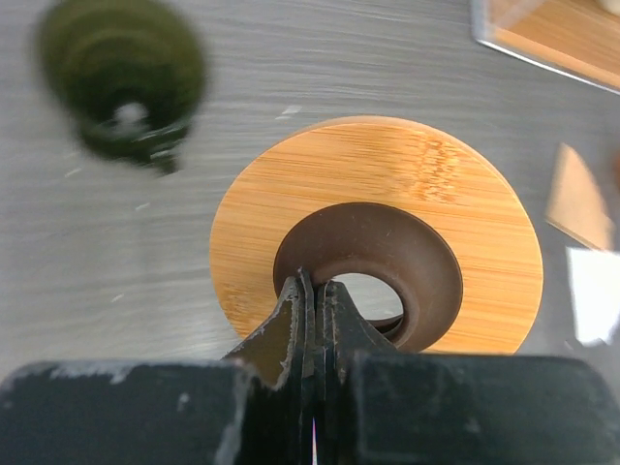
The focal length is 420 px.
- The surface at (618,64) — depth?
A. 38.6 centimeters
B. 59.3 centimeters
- B
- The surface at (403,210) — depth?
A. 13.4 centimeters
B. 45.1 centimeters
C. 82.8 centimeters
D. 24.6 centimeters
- A
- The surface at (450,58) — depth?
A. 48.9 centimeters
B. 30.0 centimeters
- A
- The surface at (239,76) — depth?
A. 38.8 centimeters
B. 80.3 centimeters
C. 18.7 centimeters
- A
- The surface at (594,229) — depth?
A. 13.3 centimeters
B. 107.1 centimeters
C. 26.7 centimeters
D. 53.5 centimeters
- D
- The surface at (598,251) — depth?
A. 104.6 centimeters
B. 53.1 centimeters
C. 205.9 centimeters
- B
